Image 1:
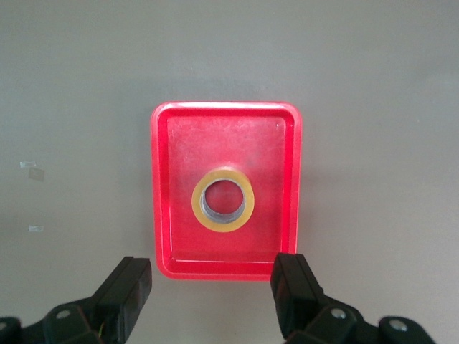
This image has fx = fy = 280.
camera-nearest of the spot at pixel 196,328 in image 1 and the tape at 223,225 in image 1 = the tape at 223,225 in image 1
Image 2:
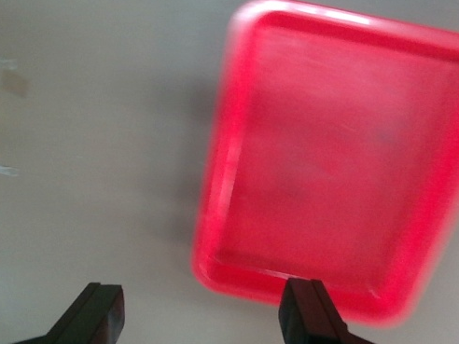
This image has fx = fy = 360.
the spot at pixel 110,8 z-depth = 0.372 m
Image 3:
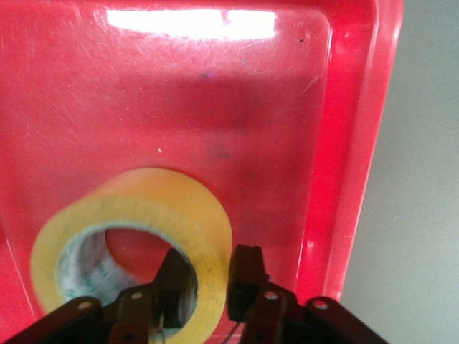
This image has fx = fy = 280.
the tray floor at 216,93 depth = 0.168 m
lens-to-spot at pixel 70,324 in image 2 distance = 0.133 m
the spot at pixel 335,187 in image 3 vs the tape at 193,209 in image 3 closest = the tape at 193,209 in image 3
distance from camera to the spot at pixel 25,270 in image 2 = 0.499 m
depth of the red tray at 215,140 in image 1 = 0.516 m
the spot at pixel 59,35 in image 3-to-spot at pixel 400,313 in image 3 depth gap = 0.097 m
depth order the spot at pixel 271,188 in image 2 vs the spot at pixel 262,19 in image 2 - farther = the spot at pixel 271,188 in image 2
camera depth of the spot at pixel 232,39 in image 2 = 0.370 m
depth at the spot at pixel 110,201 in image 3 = 0.124 m
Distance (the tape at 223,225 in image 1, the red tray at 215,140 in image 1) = 0.156 m
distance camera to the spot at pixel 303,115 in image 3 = 0.176 m
